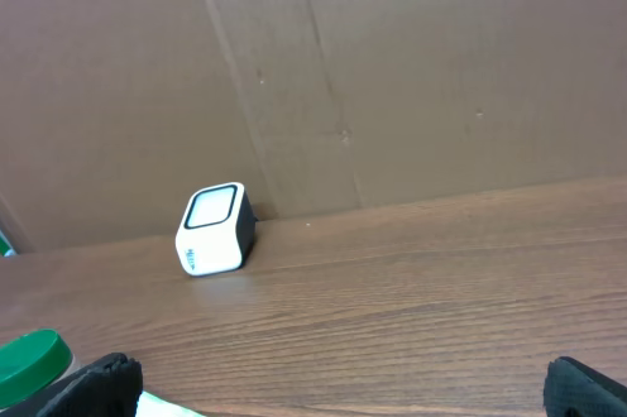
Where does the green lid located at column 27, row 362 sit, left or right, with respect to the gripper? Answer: It's left for the green lid located at column 27, row 362.
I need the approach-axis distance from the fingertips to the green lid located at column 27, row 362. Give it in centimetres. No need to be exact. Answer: Close to 18 cm.
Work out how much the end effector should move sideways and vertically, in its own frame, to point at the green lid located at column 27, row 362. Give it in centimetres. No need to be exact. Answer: Move the gripper 26 cm to the left and 16 cm down.
